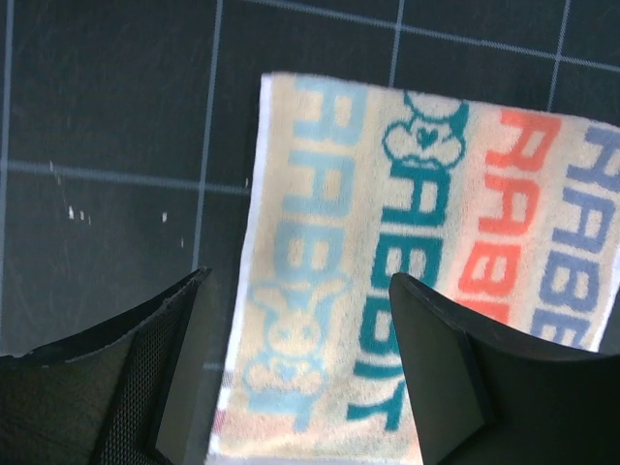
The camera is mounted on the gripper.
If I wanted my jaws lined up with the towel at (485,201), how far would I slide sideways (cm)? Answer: right 11.4
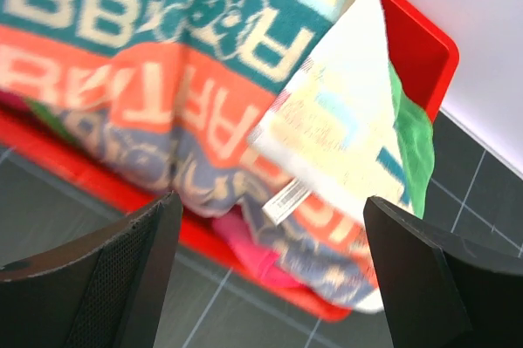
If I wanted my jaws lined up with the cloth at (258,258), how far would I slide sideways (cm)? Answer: left 1.1
